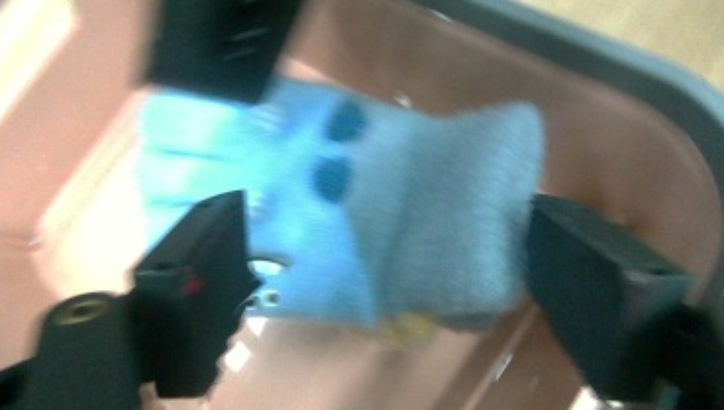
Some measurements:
### Which is the far one, pixel column 59, row 228 or the glove near column 383, row 216? Use a full sentence.
As for pixel column 59, row 228 and the glove near column 383, row 216, the farther away is pixel column 59, row 228.

### Which is the far one, pixel column 395, row 32 or the bin walls near column 656, row 179? Use a full sentence.
As for pixel column 395, row 32 and the bin walls near column 656, row 179, the farther away is pixel column 395, row 32.

### Which is the far one, pixel column 707, row 409 or pixel column 538, row 44? Use a full sentence.
As for pixel column 707, row 409 and pixel column 538, row 44, the farther away is pixel column 538, row 44.

### Which is the far one, pixel column 67, row 232 or pixel column 642, row 130? Use a full sentence.
As for pixel column 67, row 232 and pixel column 642, row 130, the farther away is pixel column 67, row 232.

